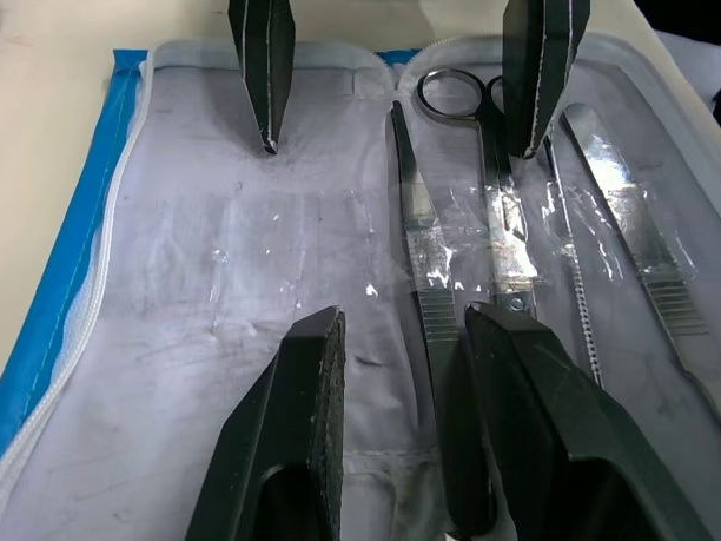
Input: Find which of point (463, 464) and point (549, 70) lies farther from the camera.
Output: In this photo, of point (463, 464) and point (549, 70), the more distant one is point (549, 70).
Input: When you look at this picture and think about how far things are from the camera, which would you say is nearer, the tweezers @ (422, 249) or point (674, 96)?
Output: Between the tweezers @ (422, 249) and point (674, 96), the one that comes first in depth is the tweezers @ (422, 249).
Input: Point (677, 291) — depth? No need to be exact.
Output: Point (677, 291) sits 11 centimetres from the camera.
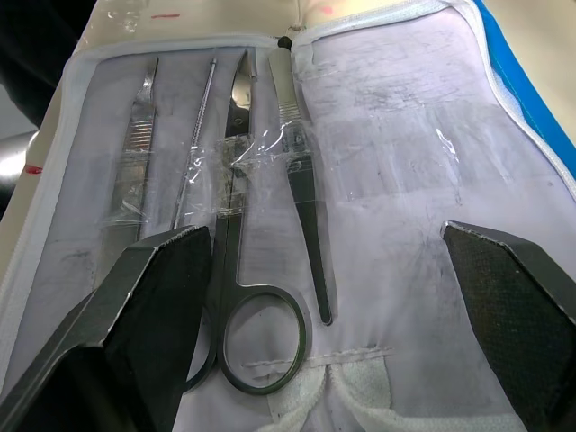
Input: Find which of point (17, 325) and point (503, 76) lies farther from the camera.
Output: In this photo, of point (17, 325) and point (503, 76), the more distant one is point (503, 76).
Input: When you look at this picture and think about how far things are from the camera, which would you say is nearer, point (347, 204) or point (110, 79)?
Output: Between point (347, 204) and point (110, 79), the one that comes first in depth is point (347, 204).
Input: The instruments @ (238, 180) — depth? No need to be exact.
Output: The instruments @ (238, 180) sits 11 centimetres from the camera.
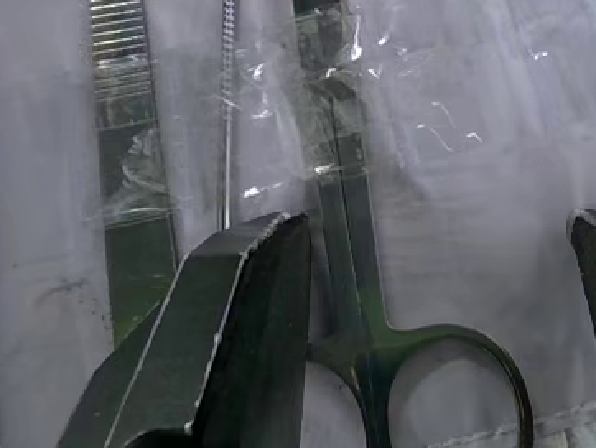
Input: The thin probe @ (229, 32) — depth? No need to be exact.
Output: The thin probe @ (229, 32) sits 11 centimetres from the camera.
